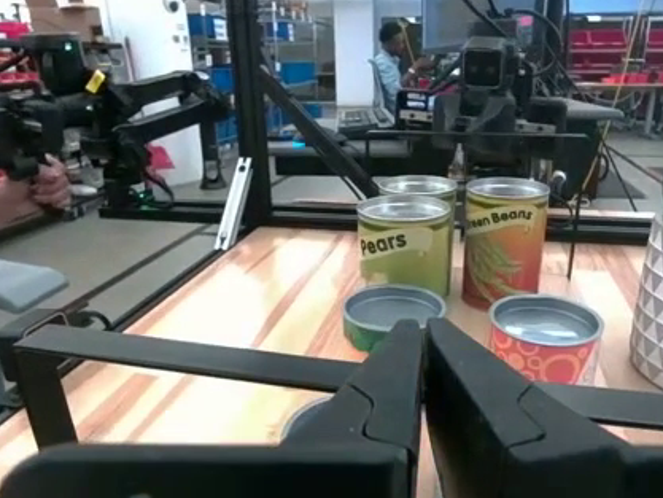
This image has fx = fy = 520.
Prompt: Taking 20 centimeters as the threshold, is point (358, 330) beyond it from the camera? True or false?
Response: true

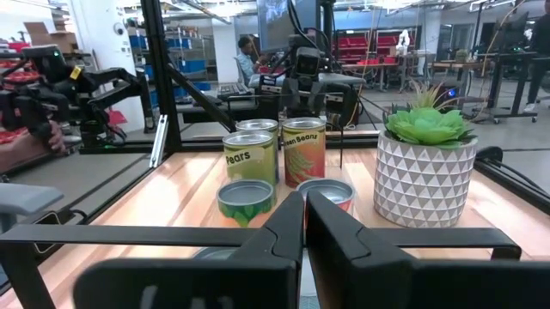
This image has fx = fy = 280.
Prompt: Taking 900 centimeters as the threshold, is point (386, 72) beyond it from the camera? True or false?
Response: false

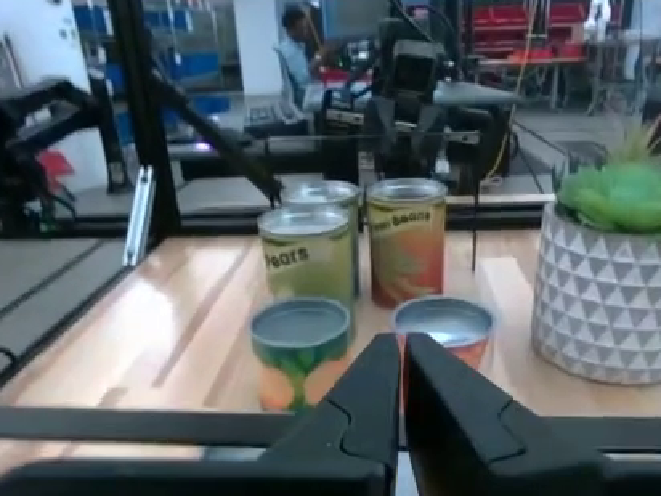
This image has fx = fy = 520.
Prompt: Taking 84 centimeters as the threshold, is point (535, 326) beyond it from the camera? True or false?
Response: false

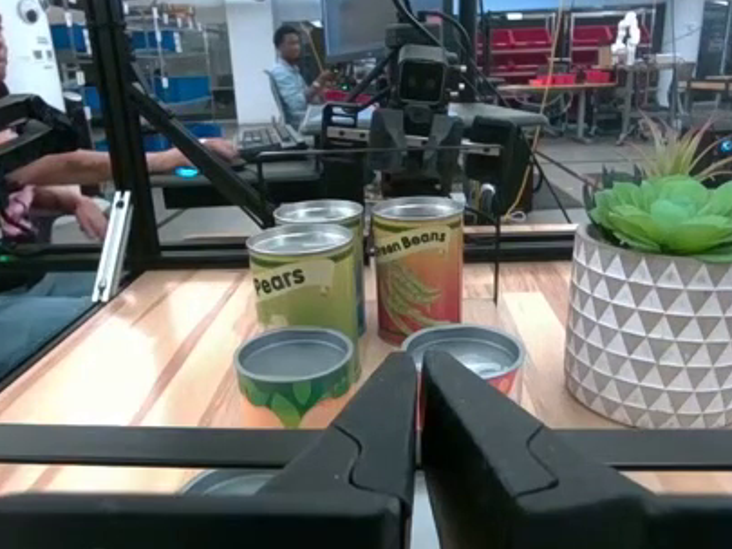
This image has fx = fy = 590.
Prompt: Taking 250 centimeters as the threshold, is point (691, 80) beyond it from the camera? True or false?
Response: true

